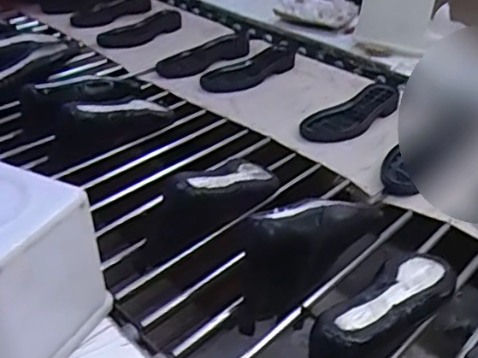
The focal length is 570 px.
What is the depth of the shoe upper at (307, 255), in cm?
72.2
